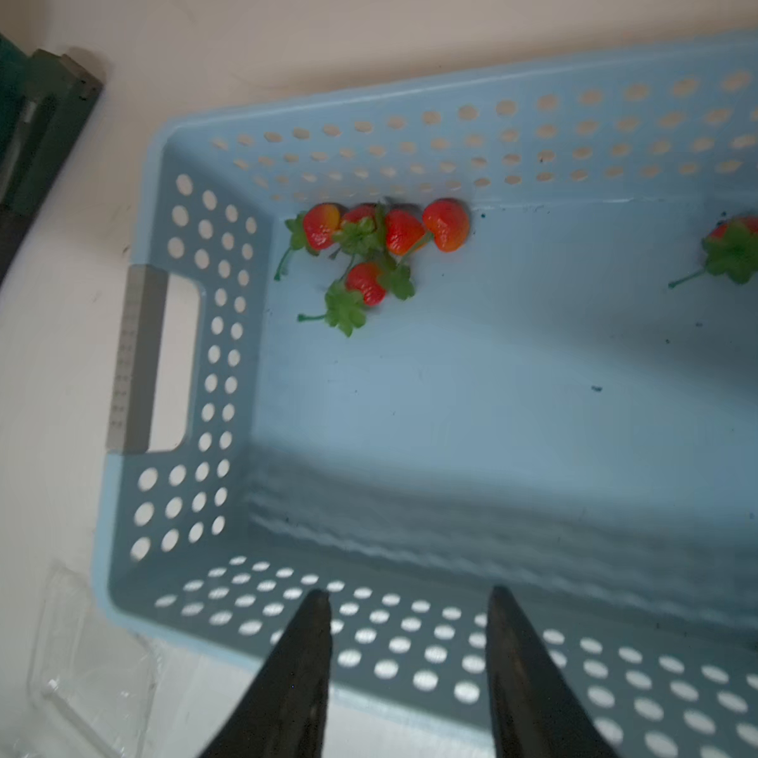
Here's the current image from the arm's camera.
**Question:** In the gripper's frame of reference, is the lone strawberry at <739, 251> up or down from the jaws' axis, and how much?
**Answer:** Up: 5.1cm.

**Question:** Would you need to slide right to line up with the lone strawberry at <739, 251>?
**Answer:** Yes.

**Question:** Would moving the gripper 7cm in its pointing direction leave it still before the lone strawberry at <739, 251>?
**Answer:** Yes.

